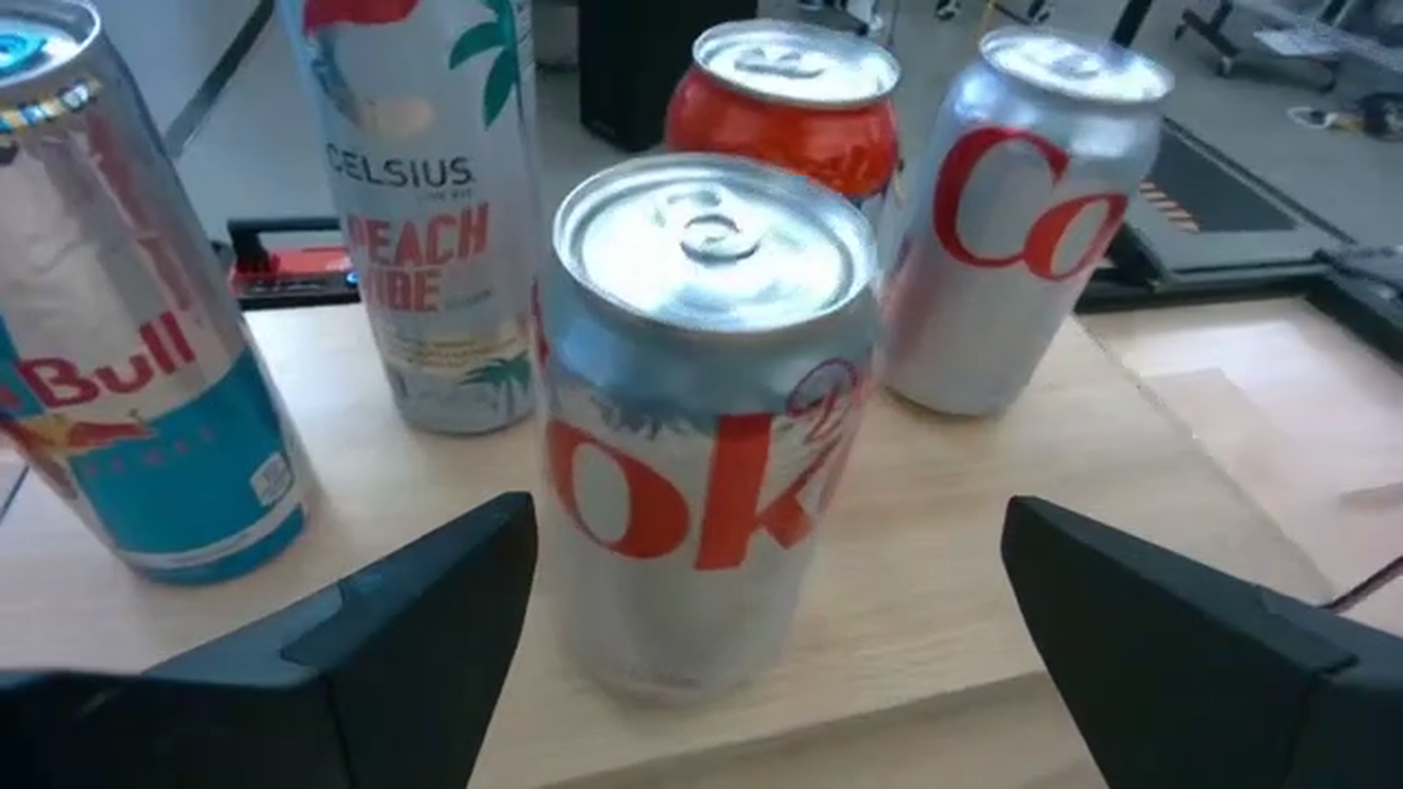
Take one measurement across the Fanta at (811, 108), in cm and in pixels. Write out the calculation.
Physical span: about 5.8 cm
Opposite edges: (691, 65), (897, 139)
Span in pixels = sqrt((897 - 691)^2 + (139 - 65)^2) = 219 px
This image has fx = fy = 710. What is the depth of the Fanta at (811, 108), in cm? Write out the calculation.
Depth = focal length * physical span / span in pixels = 710 * 5.8 / 219 = 18.8 cm
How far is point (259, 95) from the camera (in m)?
2.352
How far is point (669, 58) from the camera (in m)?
2.424
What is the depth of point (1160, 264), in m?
0.405
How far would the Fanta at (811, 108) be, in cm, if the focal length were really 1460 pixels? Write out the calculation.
Depth = focal length * physical span / span in pixels = 1460 * 5.8 / 219 = 38.7 cm
